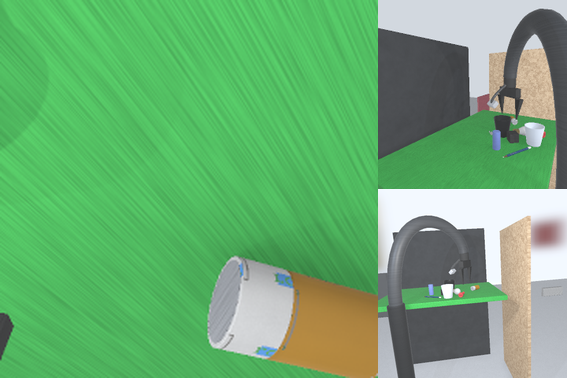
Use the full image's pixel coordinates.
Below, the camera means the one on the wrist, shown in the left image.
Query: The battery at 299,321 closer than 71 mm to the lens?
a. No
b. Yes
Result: a
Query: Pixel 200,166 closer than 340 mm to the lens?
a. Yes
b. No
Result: a
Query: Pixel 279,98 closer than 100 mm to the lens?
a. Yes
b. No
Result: b
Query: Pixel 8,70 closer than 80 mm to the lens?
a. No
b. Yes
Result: a
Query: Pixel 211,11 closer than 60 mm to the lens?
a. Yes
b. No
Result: b
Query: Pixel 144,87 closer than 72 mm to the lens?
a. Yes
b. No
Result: b
